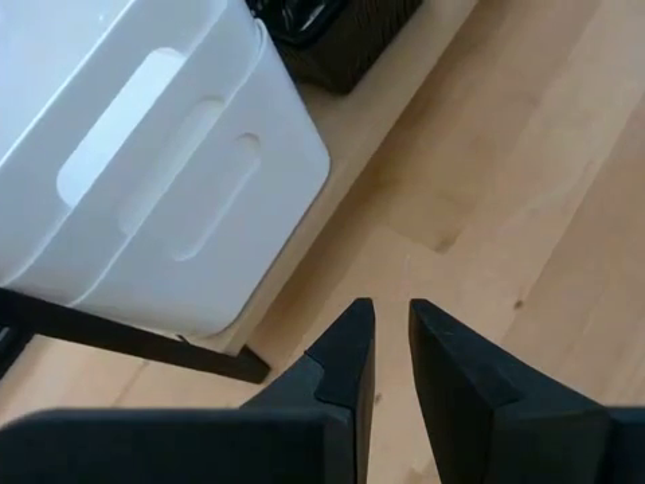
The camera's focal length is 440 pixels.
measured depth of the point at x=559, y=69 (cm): 25.0
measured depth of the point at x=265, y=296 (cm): 22.4
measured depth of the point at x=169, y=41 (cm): 13.7
